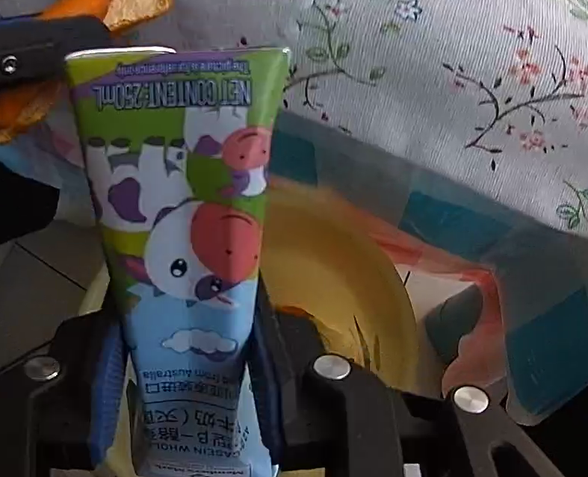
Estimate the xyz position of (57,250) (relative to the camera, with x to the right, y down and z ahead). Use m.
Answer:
(-0.322, 0.024, 0.574)

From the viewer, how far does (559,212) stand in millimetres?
128

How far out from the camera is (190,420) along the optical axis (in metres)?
0.102

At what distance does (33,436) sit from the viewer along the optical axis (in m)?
0.059

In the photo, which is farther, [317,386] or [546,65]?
[546,65]

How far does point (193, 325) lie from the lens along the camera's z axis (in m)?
0.090

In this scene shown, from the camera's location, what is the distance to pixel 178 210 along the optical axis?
79 millimetres

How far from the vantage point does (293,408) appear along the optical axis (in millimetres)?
78

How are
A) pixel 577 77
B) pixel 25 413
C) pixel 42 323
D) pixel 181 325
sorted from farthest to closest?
1. pixel 42 323
2. pixel 577 77
3. pixel 181 325
4. pixel 25 413

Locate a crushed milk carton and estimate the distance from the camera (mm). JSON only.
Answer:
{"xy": [187, 237], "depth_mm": 82}

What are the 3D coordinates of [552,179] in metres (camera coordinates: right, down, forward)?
(0.081, -0.014, 0.126)

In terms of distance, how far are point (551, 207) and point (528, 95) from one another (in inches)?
1.37

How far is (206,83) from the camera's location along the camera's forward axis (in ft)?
0.229

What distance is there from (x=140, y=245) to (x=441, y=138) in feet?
0.314

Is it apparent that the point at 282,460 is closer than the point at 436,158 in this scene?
Yes

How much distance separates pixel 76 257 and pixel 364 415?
1.906 ft

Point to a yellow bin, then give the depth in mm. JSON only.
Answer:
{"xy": [344, 267], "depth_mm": 297}

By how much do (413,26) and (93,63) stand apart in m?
0.107

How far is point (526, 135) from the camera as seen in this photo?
12.6 cm
